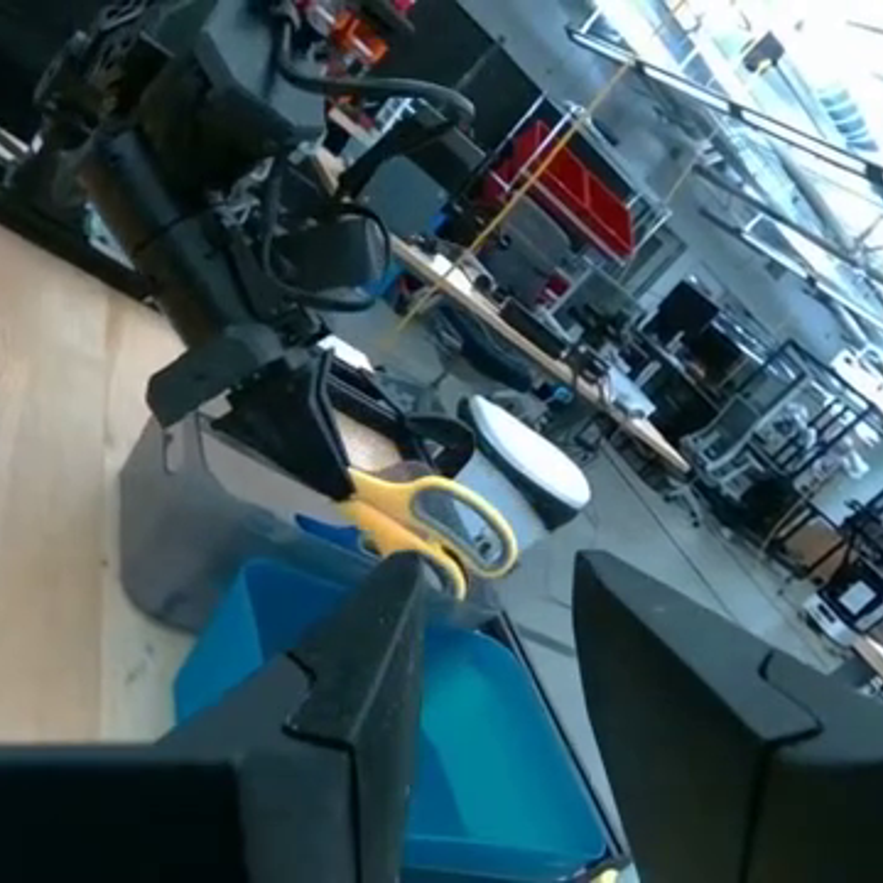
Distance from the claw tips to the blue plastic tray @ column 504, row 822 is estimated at 33.7 centimetres.
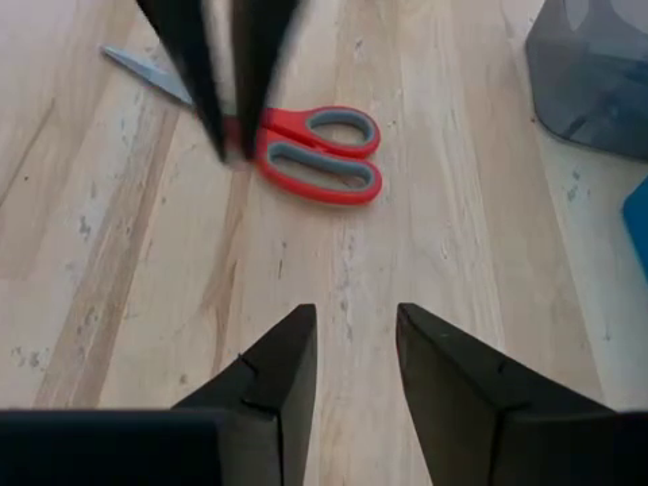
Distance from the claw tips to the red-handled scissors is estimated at 17.1 centimetres.
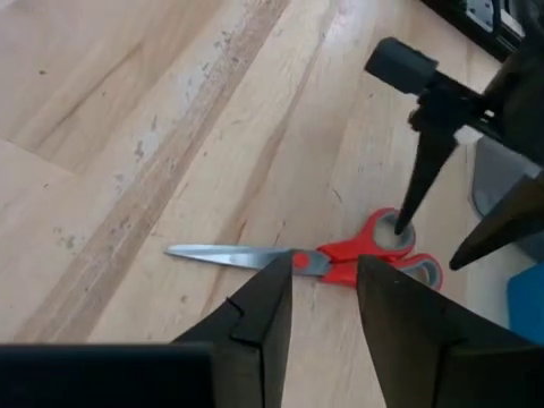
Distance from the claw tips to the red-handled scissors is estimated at 13.4 centimetres.
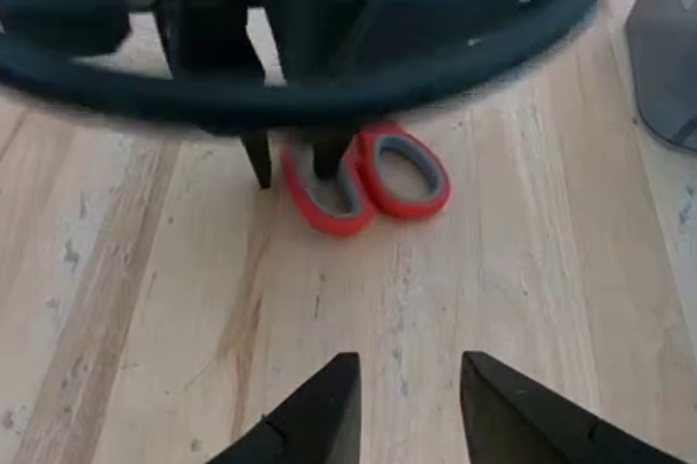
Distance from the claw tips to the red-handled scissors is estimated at 15.0 centimetres.
